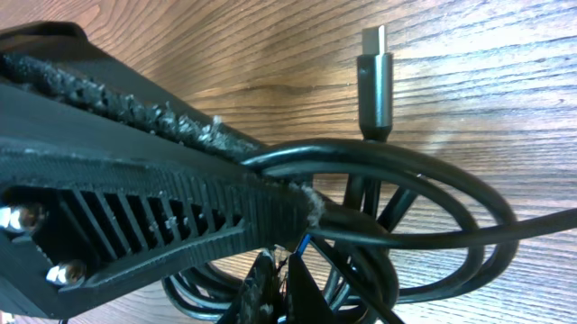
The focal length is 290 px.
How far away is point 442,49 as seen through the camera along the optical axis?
0.516 ft

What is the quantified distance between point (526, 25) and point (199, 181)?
0.552ft

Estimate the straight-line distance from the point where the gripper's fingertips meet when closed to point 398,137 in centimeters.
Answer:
11.4

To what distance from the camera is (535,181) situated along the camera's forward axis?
143 millimetres

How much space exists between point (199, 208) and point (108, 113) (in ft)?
0.102

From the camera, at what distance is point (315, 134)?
0.202 m

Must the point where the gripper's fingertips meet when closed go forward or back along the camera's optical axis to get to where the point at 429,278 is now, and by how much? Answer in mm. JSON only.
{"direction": "forward", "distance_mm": 78}

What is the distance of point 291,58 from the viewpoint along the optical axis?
0.673 ft

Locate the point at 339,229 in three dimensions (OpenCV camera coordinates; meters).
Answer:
(0.014, 0.019, 0.079)

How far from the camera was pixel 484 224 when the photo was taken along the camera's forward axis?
0.510 feet

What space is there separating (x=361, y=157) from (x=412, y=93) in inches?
4.67

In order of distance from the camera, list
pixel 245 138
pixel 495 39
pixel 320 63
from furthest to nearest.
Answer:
pixel 320 63
pixel 495 39
pixel 245 138

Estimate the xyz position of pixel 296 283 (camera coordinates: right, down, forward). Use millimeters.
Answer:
(2, 30, 71)

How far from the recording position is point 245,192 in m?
0.066

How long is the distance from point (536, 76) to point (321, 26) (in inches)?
4.74

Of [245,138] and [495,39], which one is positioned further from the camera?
[495,39]

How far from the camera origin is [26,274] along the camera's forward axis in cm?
7.0

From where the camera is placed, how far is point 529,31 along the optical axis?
0.138 m

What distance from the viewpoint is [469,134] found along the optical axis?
155mm

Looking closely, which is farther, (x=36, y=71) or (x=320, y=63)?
(x=320, y=63)

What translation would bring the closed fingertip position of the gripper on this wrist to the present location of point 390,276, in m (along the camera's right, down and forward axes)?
(0.034, 0.003, 0.000)

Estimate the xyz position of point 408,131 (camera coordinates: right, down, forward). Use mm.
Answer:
(72, -17, 170)

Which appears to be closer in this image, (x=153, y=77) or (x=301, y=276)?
(x=301, y=276)

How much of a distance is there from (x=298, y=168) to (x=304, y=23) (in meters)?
0.159

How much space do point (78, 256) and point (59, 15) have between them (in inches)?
17.18

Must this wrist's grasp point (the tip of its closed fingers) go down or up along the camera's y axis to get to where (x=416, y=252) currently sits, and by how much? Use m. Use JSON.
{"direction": "down", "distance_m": 0.021}

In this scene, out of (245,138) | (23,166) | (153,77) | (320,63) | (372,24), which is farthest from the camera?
(153,77)
